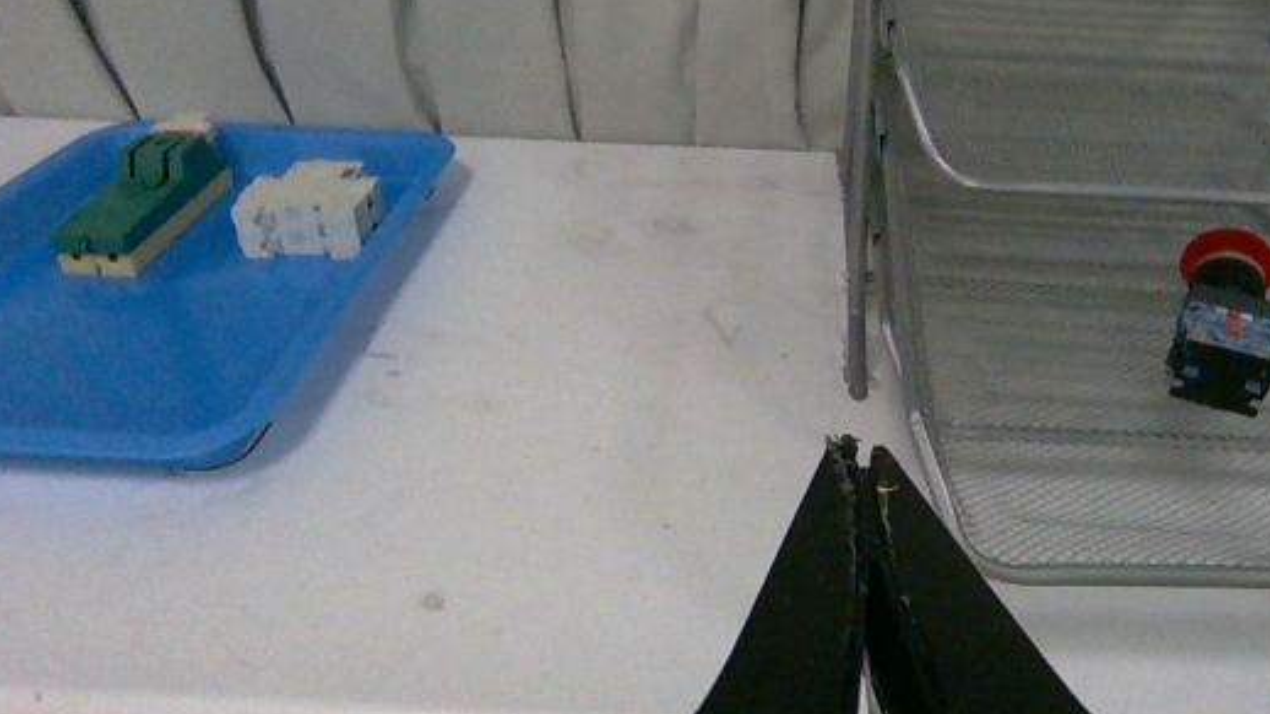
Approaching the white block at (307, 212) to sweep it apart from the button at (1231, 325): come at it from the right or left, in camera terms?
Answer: right
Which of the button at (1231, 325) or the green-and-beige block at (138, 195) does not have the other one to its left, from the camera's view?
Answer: the green-and-beige block
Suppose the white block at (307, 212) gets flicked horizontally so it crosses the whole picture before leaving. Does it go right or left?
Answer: right
